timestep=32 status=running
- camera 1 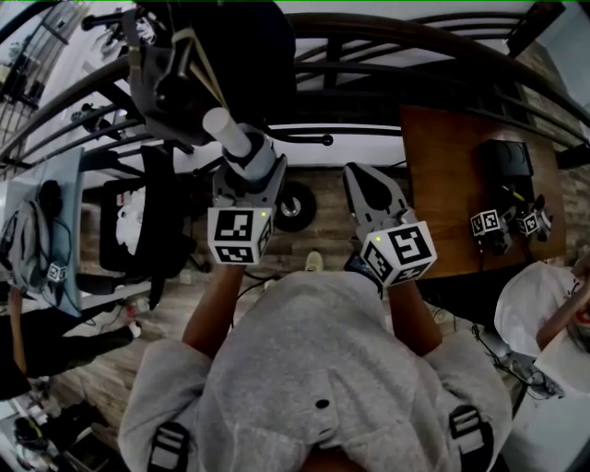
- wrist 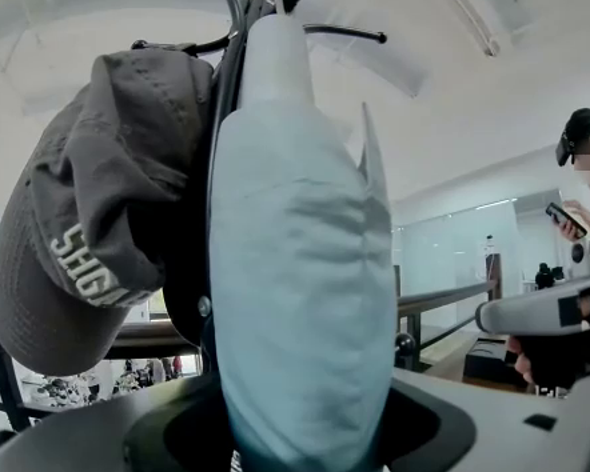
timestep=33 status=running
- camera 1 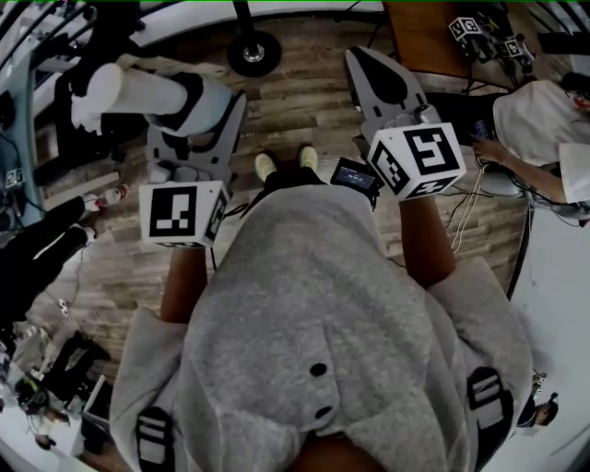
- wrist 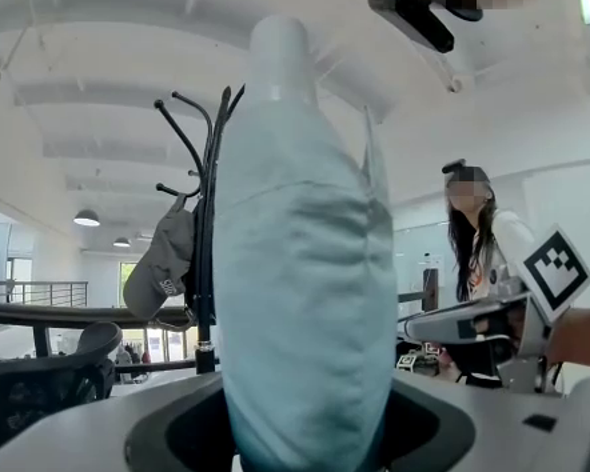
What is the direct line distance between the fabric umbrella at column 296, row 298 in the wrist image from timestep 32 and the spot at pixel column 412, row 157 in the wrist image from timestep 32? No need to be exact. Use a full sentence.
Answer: A string stretched from the fabric umbrella at column 296, row 298 in the wrist image from timestep 32 to the spot at pixel column 412, row 157 in the wrist image from timestep 32 would measure 313 centimeters.
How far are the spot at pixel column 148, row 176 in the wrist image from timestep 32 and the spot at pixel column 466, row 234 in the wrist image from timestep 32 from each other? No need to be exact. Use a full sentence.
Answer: The actual distance between the spot at pixel column 148, row 176 in the wrist image from timestep 32 and the spot at pixel column 466, row 234 in the wrist image from timestep 32 is close to 426 centimeters.
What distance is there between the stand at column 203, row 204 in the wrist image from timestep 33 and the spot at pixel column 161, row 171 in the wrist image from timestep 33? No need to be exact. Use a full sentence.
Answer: Taking depth into account, the stand at column 203, row 204 in the wrist image from timestep 33 and the spot at pixel column 161, row 171 in the wrist image from timestep 33 are 467 centimeters apart.
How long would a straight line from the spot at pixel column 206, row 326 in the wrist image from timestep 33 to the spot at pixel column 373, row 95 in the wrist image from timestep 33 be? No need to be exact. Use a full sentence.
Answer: As the crow flies, the spot at pixel column 206, row 326 in the wrist image from timestep 33 to the spot at pixel column 373, row 95 in the wrist image from timestep 33 is 332 centimeters.
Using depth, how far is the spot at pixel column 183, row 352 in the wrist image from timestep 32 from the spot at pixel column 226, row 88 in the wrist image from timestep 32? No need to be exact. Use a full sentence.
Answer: A string stretched from the spot at pixel column 183, row 352 in the wrist image from timestep 32 to the spot at pixel column 226, row 88 in the wrist image from timestep 32 would measure 45 centimeters.
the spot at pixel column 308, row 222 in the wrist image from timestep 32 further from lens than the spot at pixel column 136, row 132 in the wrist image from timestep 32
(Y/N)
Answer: N
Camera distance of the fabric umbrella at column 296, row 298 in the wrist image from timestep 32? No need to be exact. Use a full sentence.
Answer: Relative to the camera, the fabric umbrella at column 296, row 298 in the wrist image from timestep 32 sits at a depth of 6 centimeters.
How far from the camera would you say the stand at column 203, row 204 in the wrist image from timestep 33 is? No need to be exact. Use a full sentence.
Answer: The stand at column 203, row 204 in the wrist image from timestep 33 sits 48 centimeters from the camera.
